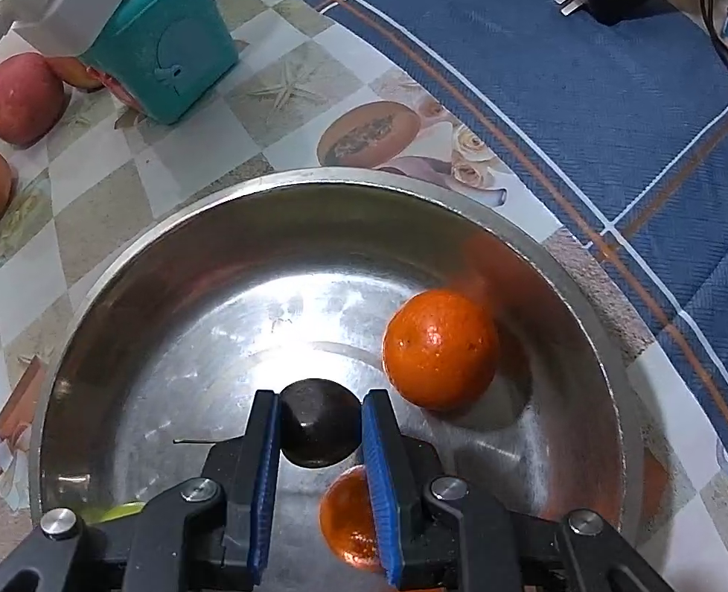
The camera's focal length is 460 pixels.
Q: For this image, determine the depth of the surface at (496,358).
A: 5.5 inches
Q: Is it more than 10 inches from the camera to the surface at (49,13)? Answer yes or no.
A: no
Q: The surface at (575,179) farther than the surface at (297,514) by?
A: 1.0 inches
